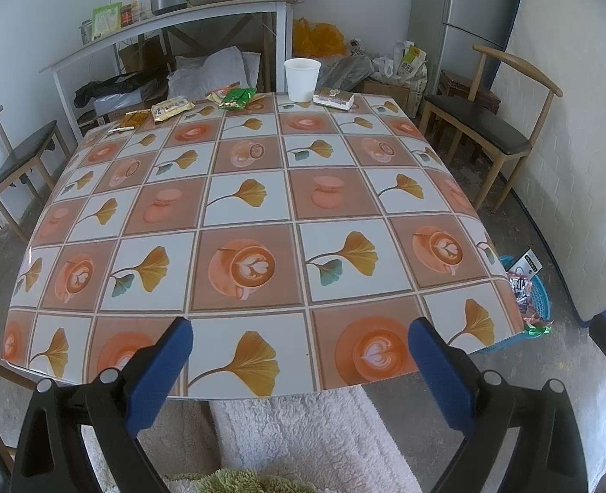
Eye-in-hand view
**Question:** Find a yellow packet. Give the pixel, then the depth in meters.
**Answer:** x=170, y=108, 0.437 meters

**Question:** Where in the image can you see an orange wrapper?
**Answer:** x=135, y=119

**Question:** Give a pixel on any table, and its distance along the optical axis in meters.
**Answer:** x=397, y=199, 0.299 meters

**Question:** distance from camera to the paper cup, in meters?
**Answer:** It's roughly 0.442 meters from the lens.

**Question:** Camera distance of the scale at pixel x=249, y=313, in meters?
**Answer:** No scale in view, so I can't say.

